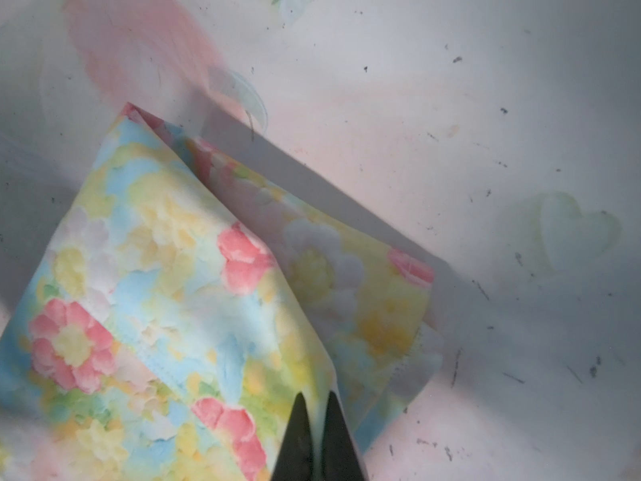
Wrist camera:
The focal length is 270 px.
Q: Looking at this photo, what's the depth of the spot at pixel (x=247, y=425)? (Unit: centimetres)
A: 10.4 centimetres
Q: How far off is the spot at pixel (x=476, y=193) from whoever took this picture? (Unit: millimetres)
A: 138 millimetres
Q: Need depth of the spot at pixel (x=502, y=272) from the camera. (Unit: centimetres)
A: 13.2 centimetres
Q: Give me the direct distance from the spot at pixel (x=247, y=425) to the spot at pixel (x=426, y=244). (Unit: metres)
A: 0.111 metres
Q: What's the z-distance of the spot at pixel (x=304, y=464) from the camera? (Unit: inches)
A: 2.5 inches
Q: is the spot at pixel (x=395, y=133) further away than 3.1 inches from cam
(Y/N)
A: Y
